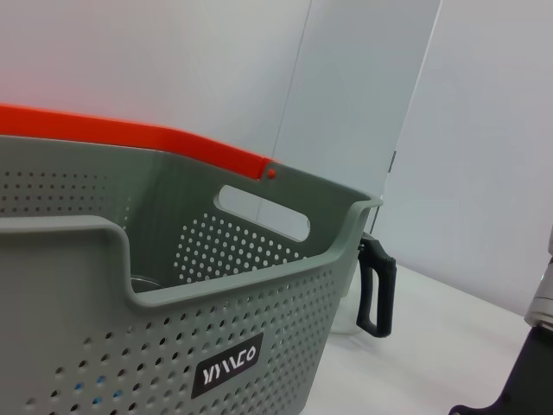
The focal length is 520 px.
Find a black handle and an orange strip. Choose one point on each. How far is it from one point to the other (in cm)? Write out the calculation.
Black handle: pixel (373, 258), depth ≈ 59.3 cm
Orange strip: pixel (23, 121), depth ≈ 41.9 cm
Gap across the image ≈ 33.5 cm
Depth gap = 59.3 − 41.9 = 17.4 cm
Distance = √(gap across the image² + depth gap²) = √(33.5² + 17.4²) = 37.7 cm
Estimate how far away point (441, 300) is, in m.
0.85
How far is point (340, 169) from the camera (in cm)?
88.1
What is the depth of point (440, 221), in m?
0.98
